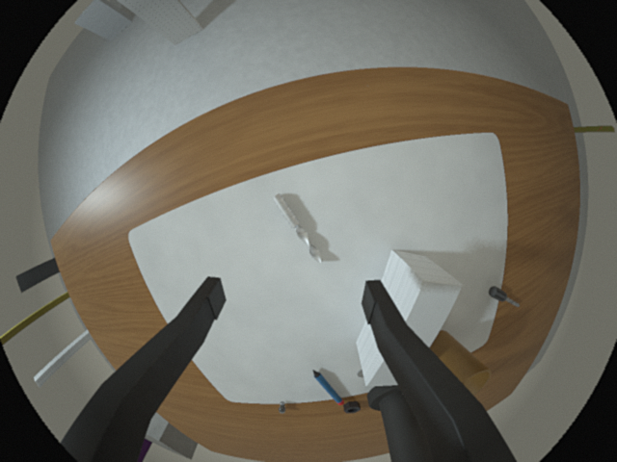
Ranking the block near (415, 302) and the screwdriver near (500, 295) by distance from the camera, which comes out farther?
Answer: screwdriver
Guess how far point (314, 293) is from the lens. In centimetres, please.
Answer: 20.0
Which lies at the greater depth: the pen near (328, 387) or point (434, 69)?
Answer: pen near (328, 387)
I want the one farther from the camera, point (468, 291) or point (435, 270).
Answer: point (468, 291)
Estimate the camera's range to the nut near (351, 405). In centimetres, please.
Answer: 24.3
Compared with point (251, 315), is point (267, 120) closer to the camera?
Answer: yes
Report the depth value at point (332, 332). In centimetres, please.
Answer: 21.2
